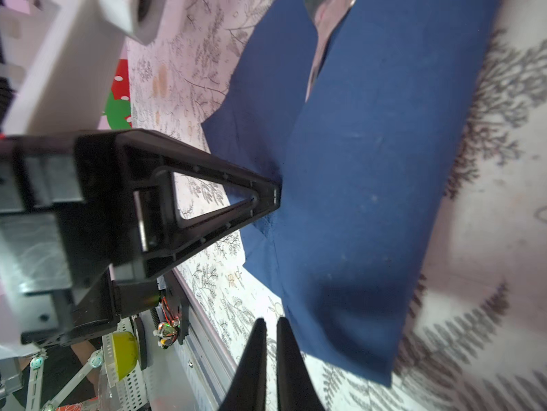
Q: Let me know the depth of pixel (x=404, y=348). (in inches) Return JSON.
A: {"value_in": 3.6}
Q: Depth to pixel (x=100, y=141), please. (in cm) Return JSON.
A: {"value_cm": 8.4}
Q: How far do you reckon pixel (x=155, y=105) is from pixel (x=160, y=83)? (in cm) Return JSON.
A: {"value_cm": 4.0}
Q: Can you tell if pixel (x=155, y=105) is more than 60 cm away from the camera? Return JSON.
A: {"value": false}
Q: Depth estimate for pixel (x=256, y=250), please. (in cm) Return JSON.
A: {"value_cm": 15.6}
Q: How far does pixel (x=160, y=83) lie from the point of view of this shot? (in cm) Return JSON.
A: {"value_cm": 29.9}
